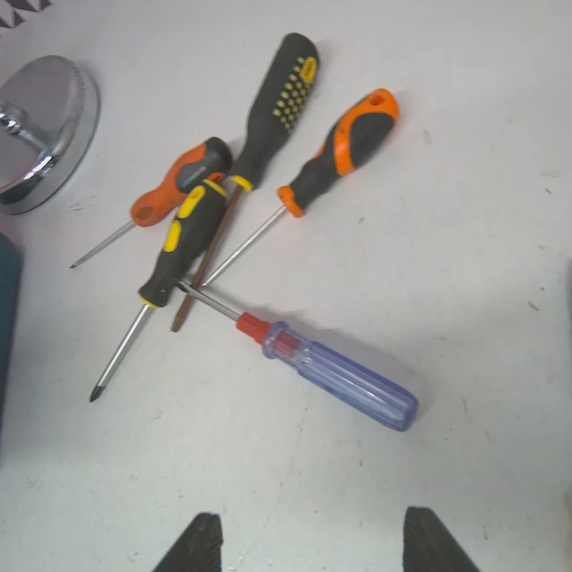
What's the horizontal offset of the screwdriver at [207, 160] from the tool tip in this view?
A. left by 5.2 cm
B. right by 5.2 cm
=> A. left by 5.2 cm
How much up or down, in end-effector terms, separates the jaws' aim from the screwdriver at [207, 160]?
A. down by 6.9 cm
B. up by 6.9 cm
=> B. up by 6.9 cm
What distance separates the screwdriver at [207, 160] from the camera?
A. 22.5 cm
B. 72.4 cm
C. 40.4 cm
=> A. 22.5 cm
